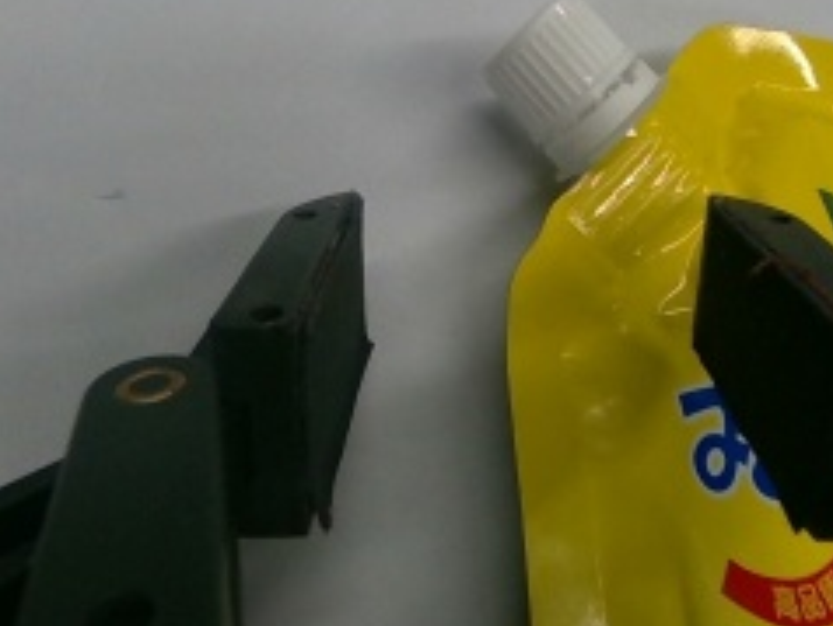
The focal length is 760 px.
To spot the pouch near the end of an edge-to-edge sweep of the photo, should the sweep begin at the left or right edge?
Left.
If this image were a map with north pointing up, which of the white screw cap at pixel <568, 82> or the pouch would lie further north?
The white screw cap.
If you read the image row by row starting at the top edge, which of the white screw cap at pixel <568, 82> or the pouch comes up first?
The white screw cap.
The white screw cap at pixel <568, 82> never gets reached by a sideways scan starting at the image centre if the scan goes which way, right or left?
Left.
